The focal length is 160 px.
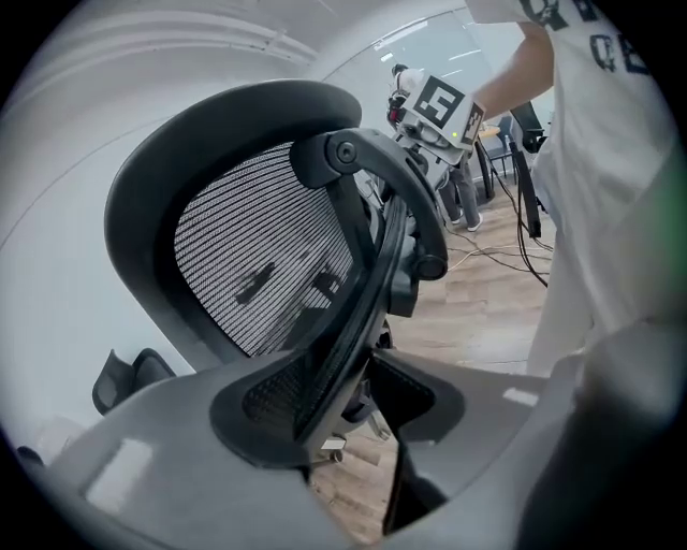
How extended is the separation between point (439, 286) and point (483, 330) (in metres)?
0.450

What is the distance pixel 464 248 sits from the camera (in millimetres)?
1181

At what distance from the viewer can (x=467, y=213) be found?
1243 mm

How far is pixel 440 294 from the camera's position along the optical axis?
1.027 meters

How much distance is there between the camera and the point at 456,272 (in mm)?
1069

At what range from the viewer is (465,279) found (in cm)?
98.4

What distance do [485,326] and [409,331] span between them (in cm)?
46.3

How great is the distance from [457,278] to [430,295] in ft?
0.793

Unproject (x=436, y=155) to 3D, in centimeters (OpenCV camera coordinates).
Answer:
(13.7, -16.8, 18.4)

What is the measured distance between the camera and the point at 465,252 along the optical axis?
1143 mm

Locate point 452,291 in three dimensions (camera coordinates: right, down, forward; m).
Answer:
(0.767, 0.143, 0.988)

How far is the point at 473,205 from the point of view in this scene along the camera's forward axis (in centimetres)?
118.3

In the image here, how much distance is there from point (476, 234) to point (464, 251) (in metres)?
0.244

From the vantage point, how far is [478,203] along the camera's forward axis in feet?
4.749

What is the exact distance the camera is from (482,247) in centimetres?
106.2

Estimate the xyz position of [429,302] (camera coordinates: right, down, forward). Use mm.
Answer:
(619, 220, 1041)

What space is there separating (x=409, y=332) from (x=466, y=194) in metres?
1.289
